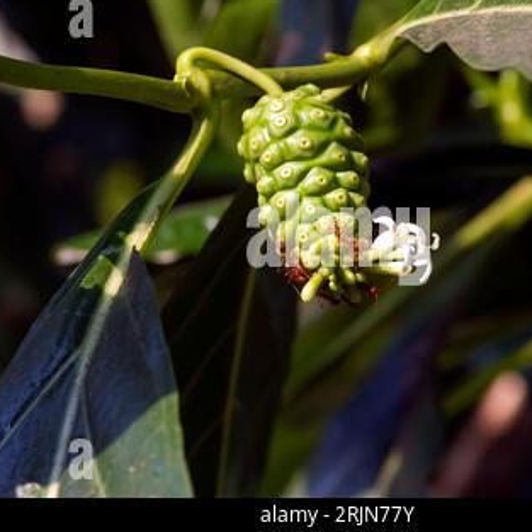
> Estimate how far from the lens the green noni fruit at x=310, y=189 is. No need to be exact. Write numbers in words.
Four hundred fifty-four millimetres
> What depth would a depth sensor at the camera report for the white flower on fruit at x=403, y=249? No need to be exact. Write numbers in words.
Four hundred fifty millimetres
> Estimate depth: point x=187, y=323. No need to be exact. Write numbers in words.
Five hundred twenty millimetres
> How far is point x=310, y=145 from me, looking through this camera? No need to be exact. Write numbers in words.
Four hundred fifty-seven millimetres
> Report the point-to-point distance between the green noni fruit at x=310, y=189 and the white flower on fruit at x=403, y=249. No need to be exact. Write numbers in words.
Twenty-four millimetres
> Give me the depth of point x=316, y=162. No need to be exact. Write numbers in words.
Four hundred fifty-nine millimetres
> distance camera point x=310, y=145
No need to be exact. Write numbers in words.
Four hundred fifty-seven millimetres
